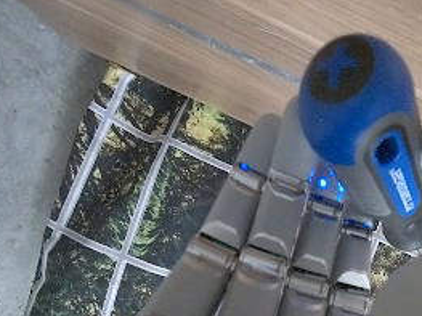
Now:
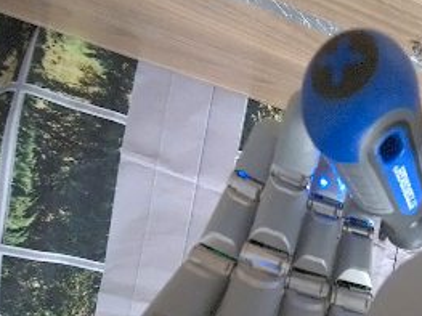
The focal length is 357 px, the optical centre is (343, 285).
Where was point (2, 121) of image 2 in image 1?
[149, 163]
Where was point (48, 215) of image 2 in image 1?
[165, 238]
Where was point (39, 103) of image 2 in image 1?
[177, 153]
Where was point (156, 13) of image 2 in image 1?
[274, 102]
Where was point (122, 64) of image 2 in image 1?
[242, 130]
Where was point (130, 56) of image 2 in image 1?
[248, 124]
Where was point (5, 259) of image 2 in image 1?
[127, 266]
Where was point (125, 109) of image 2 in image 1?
[237, 164]
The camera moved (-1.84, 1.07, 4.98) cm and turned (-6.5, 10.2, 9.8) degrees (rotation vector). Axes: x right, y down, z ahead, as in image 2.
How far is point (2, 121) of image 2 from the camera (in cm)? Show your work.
Match in image 1: (149, 163)
Lens distortion: small, but non-square pixels can throw off triangulation
Estimated depth ~ 46.9 cm
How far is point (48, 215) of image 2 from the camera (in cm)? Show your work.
Match in image 1: (165, 238)
Lens distortion: small, but non-square pixels can throw off triangulation
Estimated depth ~ 49.5 cm
